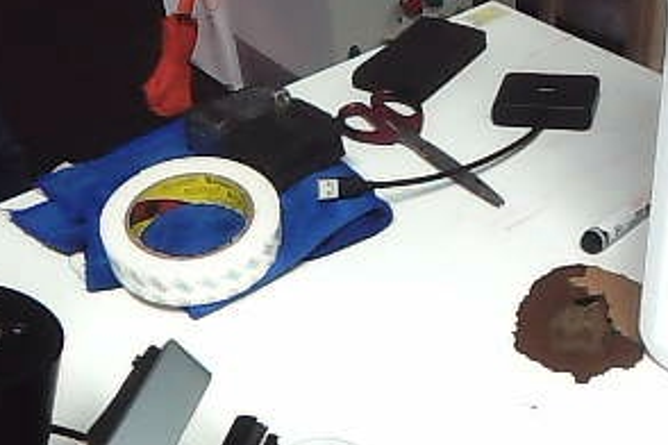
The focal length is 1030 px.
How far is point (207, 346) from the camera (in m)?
0.641
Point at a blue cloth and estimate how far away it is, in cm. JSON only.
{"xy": [319, 228], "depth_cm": 69.0}
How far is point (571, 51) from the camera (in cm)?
88.0
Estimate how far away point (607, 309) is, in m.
0.625
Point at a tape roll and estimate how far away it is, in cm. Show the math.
Pixel: (157, 278)
Edges: (101, 231), (280, 231)
Apparent size = 280 - 101 = 179 px
True size ~ 11.6 cm
Depth = focal length * true size / apparent size = 1030 * 11.6 / 179 = 66.7 cm
